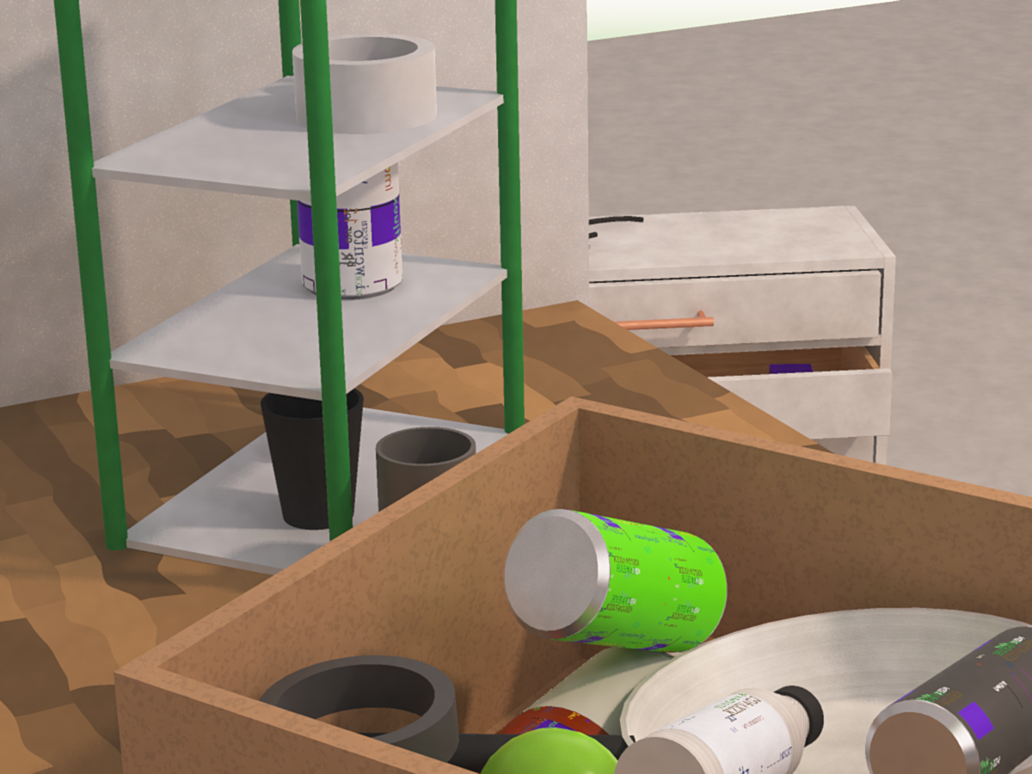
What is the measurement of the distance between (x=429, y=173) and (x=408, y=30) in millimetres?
127

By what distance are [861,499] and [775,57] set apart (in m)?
4.777

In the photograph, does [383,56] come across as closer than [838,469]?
No

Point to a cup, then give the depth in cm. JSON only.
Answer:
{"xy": [306, 455], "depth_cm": 151.5}

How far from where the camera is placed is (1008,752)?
0.956 meters

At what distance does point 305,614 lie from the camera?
1111 mm

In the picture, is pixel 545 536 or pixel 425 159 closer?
pixel 545 536

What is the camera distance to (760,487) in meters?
1.254

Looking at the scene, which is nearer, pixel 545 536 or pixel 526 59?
pixel 545 536

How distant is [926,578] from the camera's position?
1.212 metres

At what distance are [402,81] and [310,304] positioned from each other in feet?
0.607

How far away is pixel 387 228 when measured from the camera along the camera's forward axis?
1.584 m

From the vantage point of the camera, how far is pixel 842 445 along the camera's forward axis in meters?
2.711

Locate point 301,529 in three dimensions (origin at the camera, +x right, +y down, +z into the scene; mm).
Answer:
(-150, 100, 1545)

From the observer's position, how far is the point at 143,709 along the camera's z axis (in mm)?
1011

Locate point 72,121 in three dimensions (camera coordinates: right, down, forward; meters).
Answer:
(-0.286, -0.171, 1.422)

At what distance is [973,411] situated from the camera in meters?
3.518

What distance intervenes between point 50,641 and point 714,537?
438 mm
